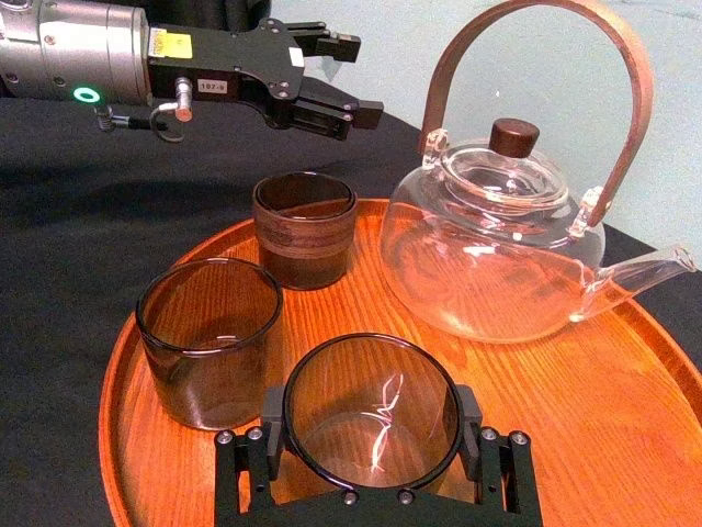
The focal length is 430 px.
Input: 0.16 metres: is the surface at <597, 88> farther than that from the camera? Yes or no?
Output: yes
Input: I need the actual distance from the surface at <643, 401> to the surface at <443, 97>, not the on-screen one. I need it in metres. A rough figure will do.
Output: 0.22
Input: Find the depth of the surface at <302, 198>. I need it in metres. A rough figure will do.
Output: 0.32
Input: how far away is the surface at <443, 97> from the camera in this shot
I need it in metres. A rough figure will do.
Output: 0.28
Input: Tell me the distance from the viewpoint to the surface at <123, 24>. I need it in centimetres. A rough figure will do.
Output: 25
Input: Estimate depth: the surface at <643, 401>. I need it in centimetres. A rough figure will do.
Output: 24
